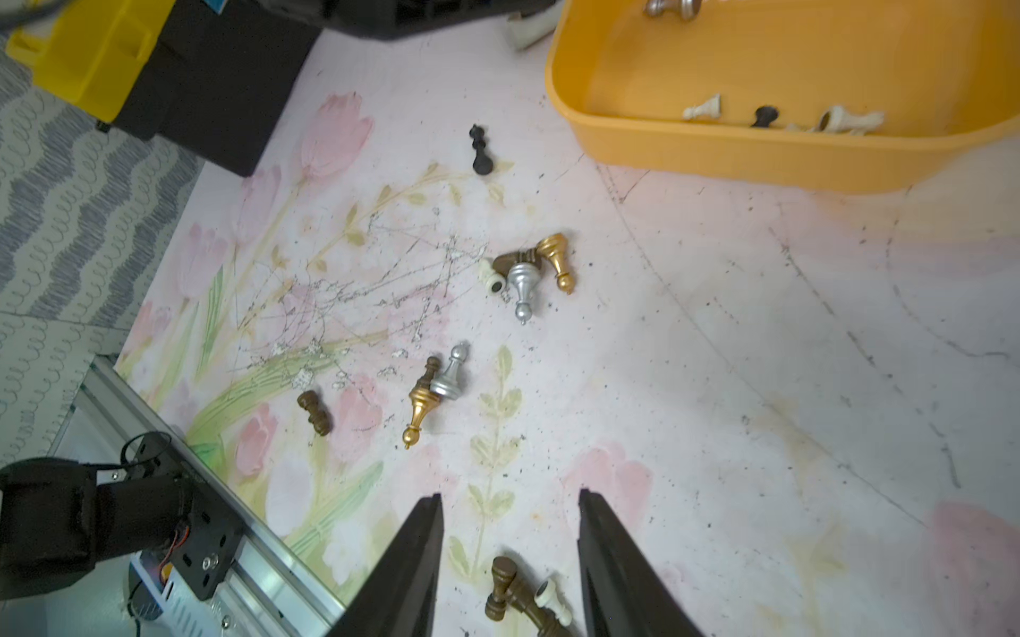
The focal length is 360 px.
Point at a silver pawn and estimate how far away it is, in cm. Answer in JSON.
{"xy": [444, 383], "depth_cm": 27.1}
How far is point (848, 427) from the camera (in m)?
0.20
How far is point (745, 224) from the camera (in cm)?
23.8
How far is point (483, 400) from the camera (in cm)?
28.1
